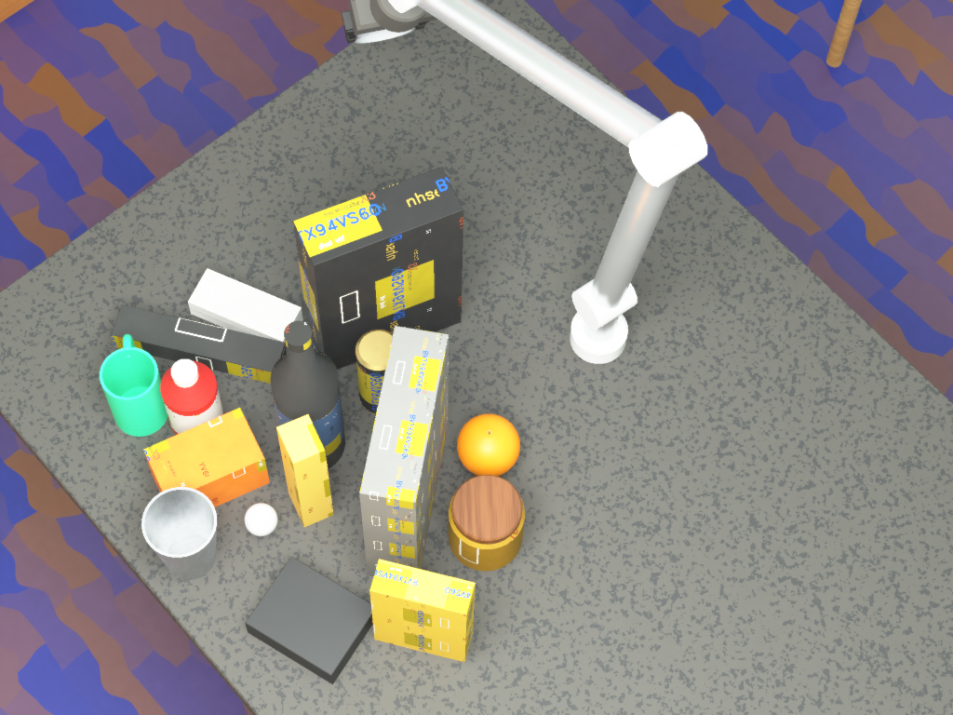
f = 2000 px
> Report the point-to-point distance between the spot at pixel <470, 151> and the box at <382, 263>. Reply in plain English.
The distance of the spot at pixel <470, 151> from the box at <382, 263> is about 0.38 m.
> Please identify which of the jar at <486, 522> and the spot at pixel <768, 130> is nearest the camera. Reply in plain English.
Of the spot at pixel <768, 130> and the jar at <486, 522>, the one nearer the lens is the jar at <486, 522>.
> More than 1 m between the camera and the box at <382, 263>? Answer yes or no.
Yes.
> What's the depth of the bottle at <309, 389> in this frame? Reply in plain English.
In camera coordinates, the bottle at <309, 389> has a depth of 2.20 m.
